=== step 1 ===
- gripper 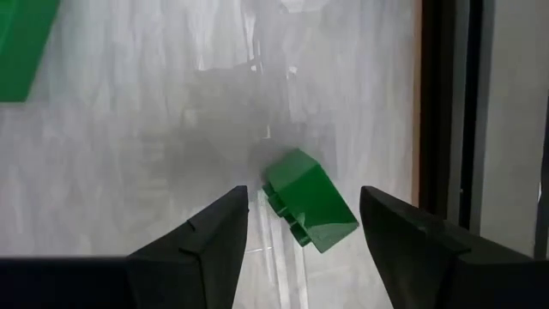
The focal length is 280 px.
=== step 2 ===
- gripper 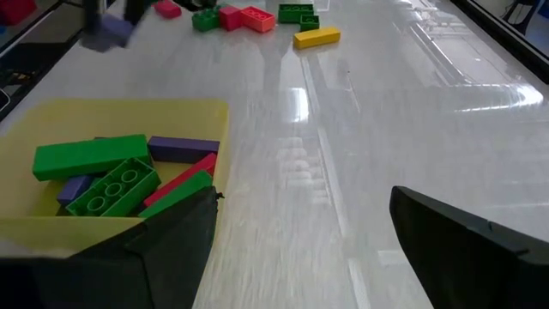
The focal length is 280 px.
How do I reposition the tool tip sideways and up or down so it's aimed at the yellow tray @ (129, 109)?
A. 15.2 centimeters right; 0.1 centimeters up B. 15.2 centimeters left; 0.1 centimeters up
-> B
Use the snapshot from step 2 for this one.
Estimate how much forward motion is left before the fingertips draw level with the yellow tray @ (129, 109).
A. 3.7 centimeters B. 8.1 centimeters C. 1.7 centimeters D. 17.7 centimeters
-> D
